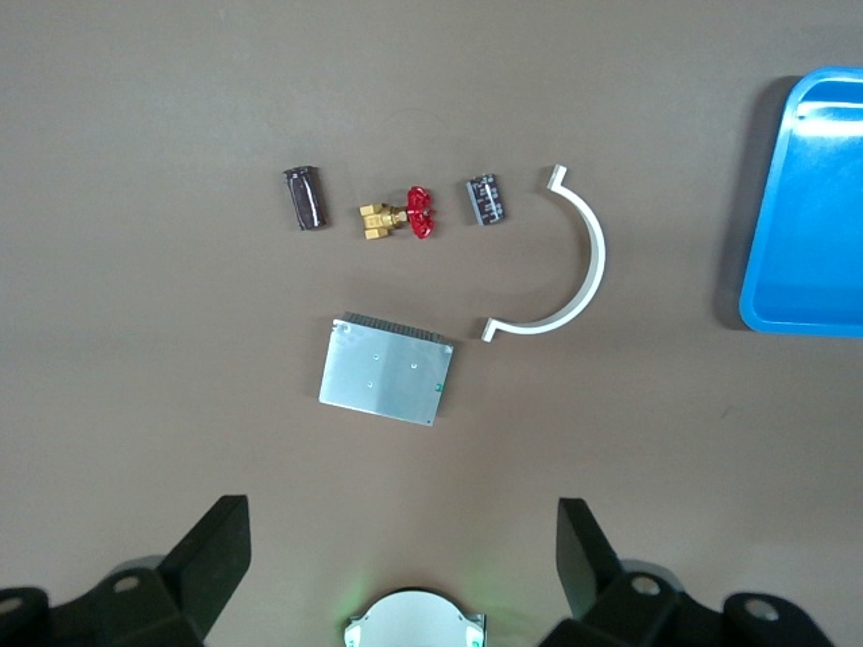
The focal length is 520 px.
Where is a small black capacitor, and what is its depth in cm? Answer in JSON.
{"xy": [487, 198], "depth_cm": 52.7}
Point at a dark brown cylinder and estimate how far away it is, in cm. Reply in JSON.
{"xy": [306, 198], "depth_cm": 52.9}
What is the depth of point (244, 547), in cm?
14.9
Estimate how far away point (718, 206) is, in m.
0.556
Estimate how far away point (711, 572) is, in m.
0.691
